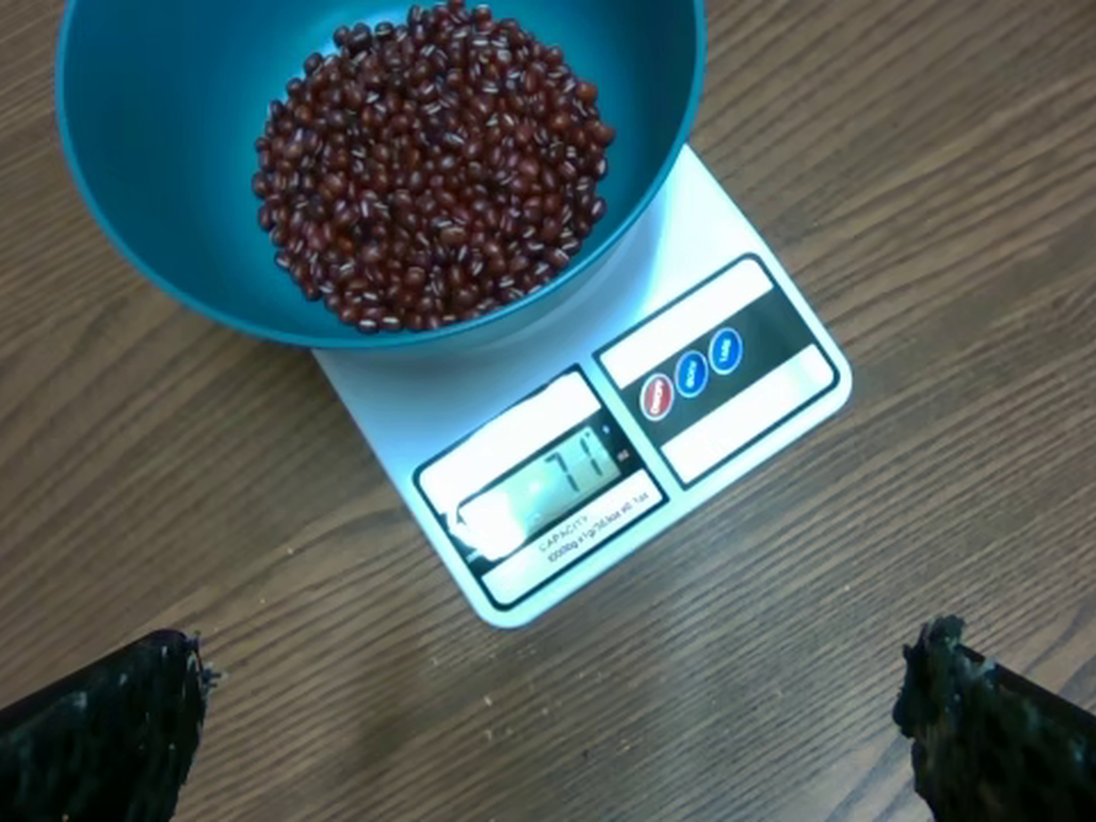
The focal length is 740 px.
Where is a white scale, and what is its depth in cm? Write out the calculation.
Pixel: (558, 434)
Endpoints: (405, 498), (777, 261)
Apparent span = sqrt((777 - 405)^2 + (498 - 261)^2) = 441 px
Real span ≈ 15.1 cm
Distance from the camera = focal length * real span / apparent span = 740 * 15.1 / 441 = 25.3 cm
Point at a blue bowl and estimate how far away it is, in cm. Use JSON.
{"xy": [174, 69], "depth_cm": 22.1}
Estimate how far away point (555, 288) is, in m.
0.178
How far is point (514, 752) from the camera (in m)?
0.248
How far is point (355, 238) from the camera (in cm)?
23.7
